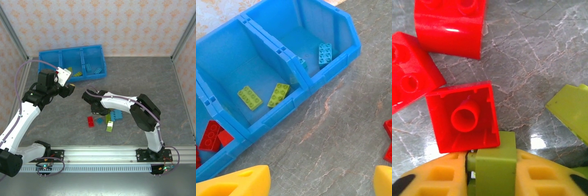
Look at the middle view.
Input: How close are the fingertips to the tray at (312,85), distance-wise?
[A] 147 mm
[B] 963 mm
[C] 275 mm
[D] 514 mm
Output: C
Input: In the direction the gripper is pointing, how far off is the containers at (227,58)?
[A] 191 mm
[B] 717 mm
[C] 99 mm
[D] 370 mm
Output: D
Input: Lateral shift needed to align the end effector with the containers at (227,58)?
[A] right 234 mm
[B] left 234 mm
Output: B
